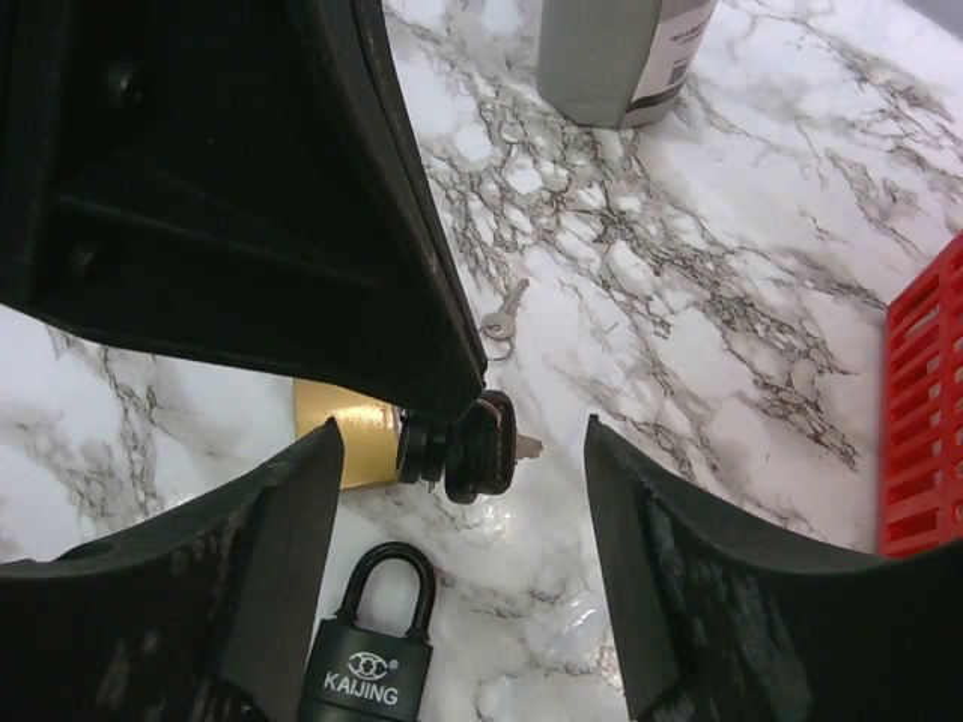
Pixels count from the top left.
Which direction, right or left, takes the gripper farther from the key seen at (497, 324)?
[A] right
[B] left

B

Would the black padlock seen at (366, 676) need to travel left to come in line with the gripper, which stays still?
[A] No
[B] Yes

A

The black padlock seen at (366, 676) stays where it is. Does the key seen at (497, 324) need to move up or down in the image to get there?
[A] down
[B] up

A

